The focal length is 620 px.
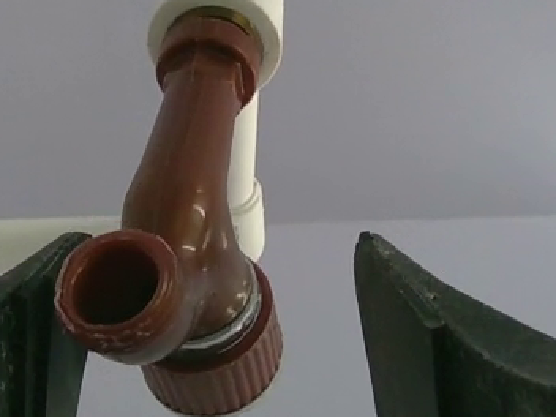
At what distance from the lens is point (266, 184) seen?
0.71 metres

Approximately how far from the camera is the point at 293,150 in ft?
2.25

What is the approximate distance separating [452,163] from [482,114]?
2.66 inches

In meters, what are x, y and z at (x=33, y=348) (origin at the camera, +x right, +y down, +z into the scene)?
(-0.042, 0.024, 0.105)

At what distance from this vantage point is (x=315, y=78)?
632 millimetres

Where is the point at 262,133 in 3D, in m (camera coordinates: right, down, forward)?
(-0.017, -0.082, 0.670)

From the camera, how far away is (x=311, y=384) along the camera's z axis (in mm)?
591

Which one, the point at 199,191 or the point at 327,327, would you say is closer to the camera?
the point at 199,191

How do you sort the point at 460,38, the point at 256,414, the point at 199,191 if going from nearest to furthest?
the point at 199,191 → the point at 256,414 → the point at 460,38

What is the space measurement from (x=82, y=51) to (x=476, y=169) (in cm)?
45.4

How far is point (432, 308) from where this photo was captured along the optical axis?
0.317 feet

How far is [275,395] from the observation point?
1.904 feet

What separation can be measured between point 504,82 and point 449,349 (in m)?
0.63

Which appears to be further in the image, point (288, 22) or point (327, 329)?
point (327, 329)

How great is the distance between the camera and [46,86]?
0.61m

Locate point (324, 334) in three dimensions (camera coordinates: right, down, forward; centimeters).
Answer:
(4.6, 12.5, 63.4)

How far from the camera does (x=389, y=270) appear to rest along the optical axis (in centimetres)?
11.5

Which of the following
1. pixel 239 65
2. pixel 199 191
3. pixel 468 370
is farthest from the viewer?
pixel 239 65

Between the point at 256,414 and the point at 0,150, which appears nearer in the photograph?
the point at 256,414

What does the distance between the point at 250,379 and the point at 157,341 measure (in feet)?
0.19

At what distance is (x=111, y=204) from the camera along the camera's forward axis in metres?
0.71

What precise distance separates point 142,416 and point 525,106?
0.50 metres

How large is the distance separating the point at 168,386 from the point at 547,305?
61.9 cm
